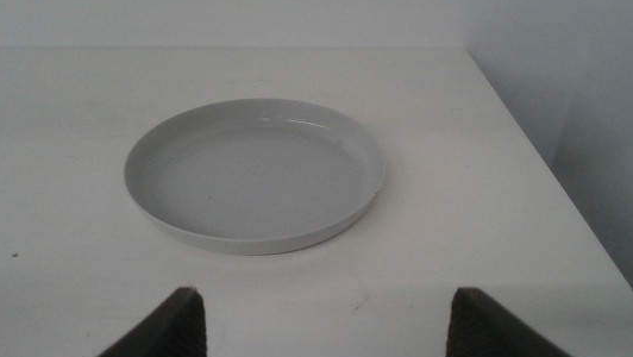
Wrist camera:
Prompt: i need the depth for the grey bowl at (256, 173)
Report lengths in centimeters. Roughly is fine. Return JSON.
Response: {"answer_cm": 41}

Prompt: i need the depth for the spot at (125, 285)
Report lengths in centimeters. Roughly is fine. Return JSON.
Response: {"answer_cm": 32}

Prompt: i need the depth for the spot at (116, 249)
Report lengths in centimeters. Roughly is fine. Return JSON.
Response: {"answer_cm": 34}

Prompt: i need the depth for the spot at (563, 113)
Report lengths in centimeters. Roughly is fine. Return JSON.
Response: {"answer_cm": 68}

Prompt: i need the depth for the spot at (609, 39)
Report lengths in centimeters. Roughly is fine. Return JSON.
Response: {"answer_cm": 60}

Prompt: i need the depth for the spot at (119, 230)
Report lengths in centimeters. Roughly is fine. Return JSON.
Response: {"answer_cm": 35}

